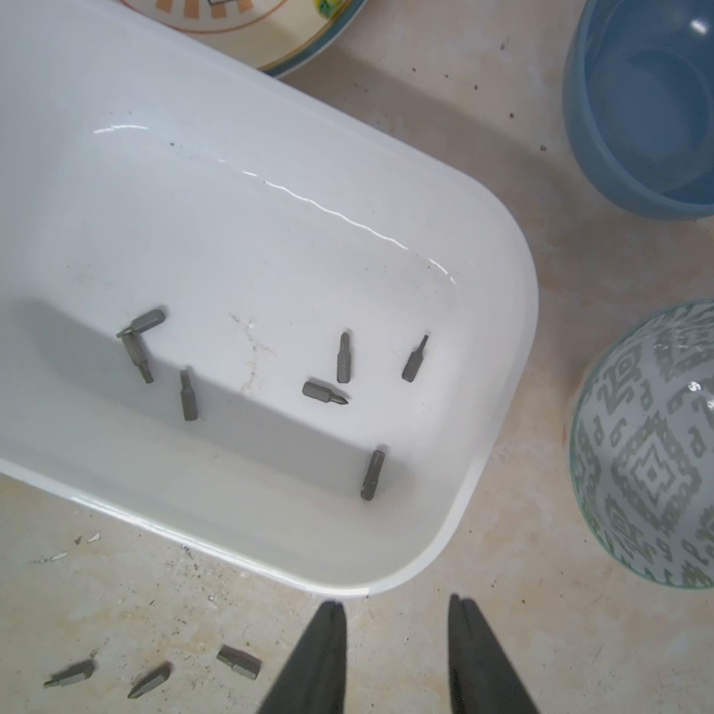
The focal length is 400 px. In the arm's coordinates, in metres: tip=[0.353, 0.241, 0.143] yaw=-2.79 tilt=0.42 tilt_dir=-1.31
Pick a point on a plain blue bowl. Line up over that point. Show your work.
Plain blue bowl: at (698, 83)
Spot straight below the gripper: (400, 461)
Gap right in the image ≈ 0.155 m
Gap up in the image ≈ 0.189 m
Image right, in the arm's axes = (cos(yaw), sin(yaw)) = (cos(-2.79), sin(-2.79)) = (-0.939, -0.344)
Image up, in the arm's axes = (-sin(yaw), cos(yaw)) = (0.344, -0.939)
Move = gap right · image right + gap up · image up = 0.155 · (-0.939, -0.344) + 0.189 · (0.344, -0.939) = (-0.081, -0.231) m
Goal = tip + move = (0.353, 0.241) + (-0.081, -0.231) = (0.272, 0.010) m
Distance to move = √((-0.081)² + (-0.231)²) = 0.245 m
Lined up before moving (within 0.02 m)? 0.245 ≥ 0.02, so no
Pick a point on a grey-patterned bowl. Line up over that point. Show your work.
Grey-patterned bowl: at (701, 437)
Spot straight below the gripper: (400, 461)
Gap right in the image ≈ 0.161 m
Gap up in the image ≈ 0.014 m
Image right, in the arm's axes = (cos(yaw), sin(yaw)) = (cos(-2.79), sin(-2.79)) = (-0.939, -0.344)
Image up, in the arm's axes = (-sin(yaw), cos(yaw)) = (0.344, -0.939)
Move = gap right · image right + gap up · image up = 0.161 · (-0.939, -0.344) + 0.014 · (0.344, -0.939) = (-0.146, -0.069) m
Goal = tip + move = (0.353, 0.241) + (-0.146, -0.069) = (0.207, 0.172) m
Distance to move = √((-0.146)² + (-0.069)²) = 0.161 m
Lined up before moving (within 0.02 m)? 0.161 ≥ 0.02, so no
